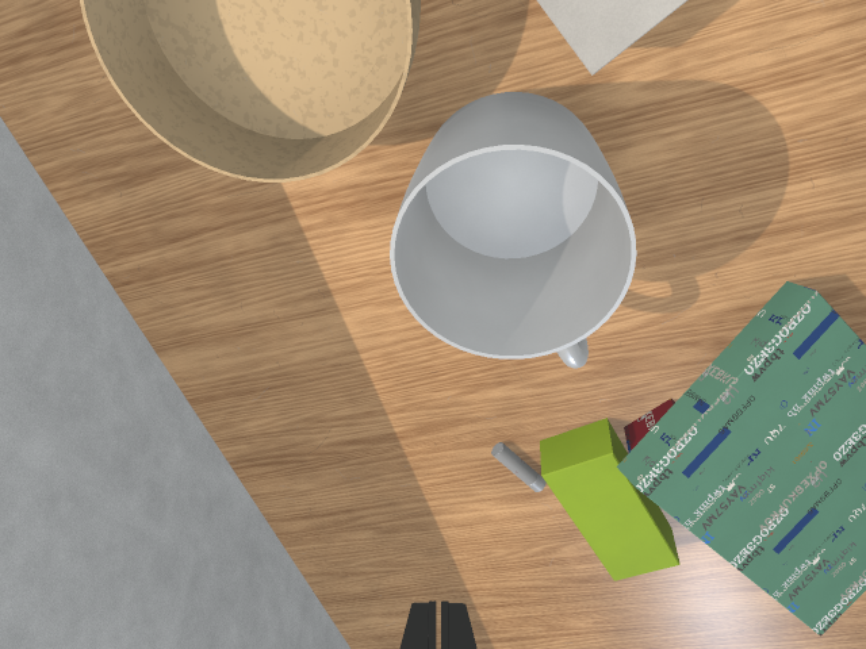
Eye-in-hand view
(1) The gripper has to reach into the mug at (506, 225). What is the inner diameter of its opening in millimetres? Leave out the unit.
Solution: 94
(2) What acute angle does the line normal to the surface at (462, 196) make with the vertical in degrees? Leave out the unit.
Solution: 0
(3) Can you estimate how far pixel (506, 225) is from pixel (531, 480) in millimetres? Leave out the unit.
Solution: 183
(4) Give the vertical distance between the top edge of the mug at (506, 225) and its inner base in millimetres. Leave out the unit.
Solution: 79
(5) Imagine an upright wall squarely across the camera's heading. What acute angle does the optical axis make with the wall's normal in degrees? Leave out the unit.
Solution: 55
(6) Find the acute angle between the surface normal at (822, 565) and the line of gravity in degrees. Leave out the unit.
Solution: 25
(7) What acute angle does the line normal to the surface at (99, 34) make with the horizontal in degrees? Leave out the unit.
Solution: 2
